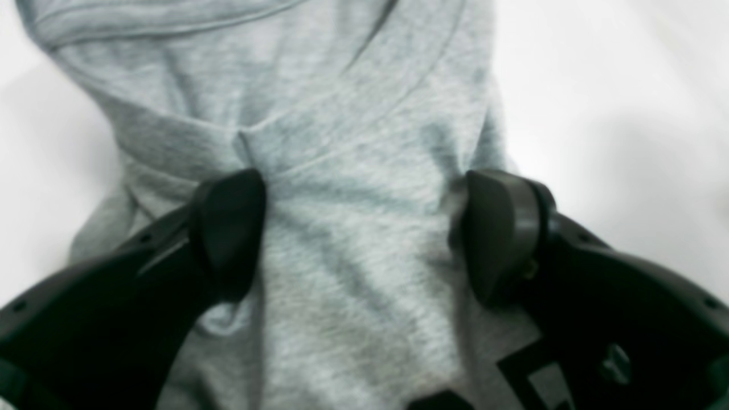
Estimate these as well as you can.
Prompt: For this image, determine the depth of the point at (592, 270). [mm] Use a full sentence.
Response: The distance between the camera and the point at (592, 270) comes out to 61 mm.

Prompt: Tell me the distance from the viewpoint to the point at (156, 254). [mm] Use a full sentence.
Response: Along the camera's viewing axis, the point at (156, 254) is 63 mm out.

Prompt: Roughly how far is the point at (164, 332) from the point at (232, 269) in the actual scene in mm? Use a full sentence.
Response: distance from the point at (164, 332) to the point at (232, 269) is roughly 19 mm

